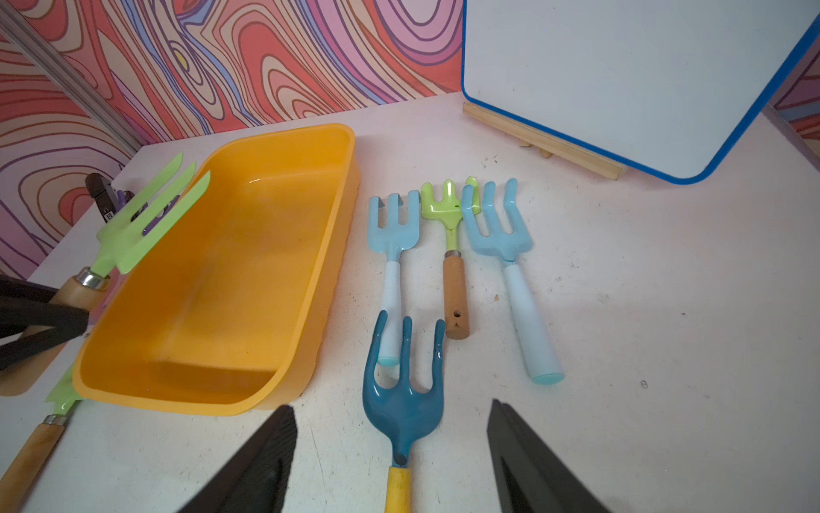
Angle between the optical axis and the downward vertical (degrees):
36 degrees
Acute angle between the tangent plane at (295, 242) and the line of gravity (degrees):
89 degrees
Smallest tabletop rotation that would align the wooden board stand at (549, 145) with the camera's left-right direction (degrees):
47 degrees
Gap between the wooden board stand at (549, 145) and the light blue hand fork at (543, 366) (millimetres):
38 millimetres
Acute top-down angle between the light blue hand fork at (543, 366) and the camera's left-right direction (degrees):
88 degrees
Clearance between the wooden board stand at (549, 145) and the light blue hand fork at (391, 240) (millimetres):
129 millimetres
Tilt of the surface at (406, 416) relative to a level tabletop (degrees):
20 degrees
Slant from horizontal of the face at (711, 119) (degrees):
82 degrees
